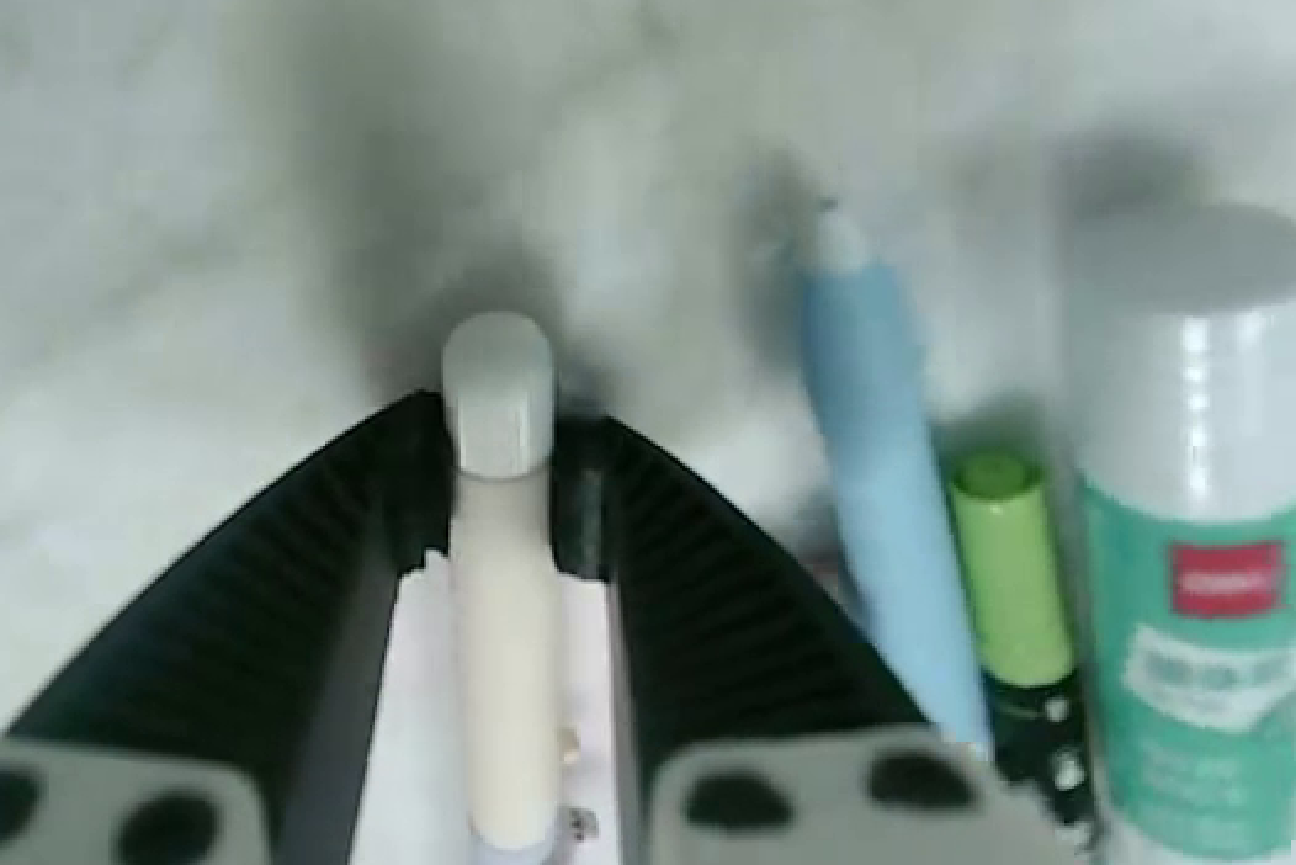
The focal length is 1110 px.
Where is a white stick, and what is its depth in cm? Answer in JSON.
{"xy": [498, 634], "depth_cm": 13.7}
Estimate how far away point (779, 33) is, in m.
0.116
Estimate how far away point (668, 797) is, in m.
0.076
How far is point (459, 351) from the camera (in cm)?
13.3
